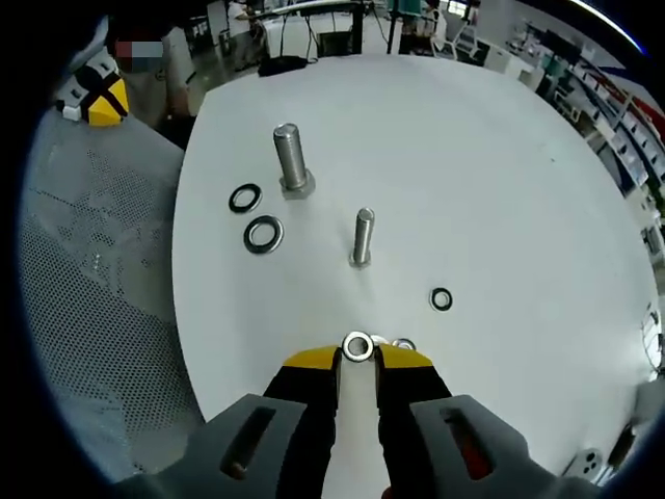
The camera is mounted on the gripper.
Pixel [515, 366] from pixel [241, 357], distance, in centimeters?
22.1 cm
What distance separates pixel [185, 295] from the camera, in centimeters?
15.1 cm
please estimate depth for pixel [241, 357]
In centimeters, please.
13.3 cm
